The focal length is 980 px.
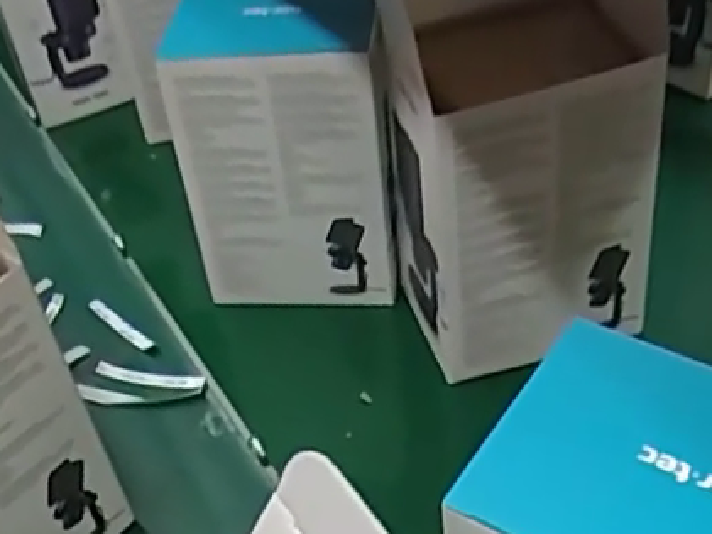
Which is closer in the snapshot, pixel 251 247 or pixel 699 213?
pixel 251 247

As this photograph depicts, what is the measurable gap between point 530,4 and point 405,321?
28.4 cm

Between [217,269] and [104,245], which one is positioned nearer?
[217,269]

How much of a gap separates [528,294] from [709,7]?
369mm

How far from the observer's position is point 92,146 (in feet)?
3.53

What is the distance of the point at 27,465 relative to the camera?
552 millimetres

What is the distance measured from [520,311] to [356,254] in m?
0.14

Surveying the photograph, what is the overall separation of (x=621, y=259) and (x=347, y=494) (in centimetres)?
48.2

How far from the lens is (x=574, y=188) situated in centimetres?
64.4

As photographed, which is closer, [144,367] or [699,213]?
[144,367]

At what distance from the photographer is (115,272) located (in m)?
0.85

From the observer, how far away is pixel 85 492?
1.969ft

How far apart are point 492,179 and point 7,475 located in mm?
337

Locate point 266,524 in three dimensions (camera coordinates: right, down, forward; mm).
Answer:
(-26, 73, 279)

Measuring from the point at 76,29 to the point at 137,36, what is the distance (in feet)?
0.31

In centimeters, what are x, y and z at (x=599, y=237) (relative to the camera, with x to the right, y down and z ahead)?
(16.2, -2.0, 67.5)

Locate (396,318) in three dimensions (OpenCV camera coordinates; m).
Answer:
(0.032, 0.043, 0.829)

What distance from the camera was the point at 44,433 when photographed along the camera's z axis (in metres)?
0.55

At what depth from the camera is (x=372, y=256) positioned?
76.2cm

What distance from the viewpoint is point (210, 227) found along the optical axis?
76.4 centimetres

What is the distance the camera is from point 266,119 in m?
0.68
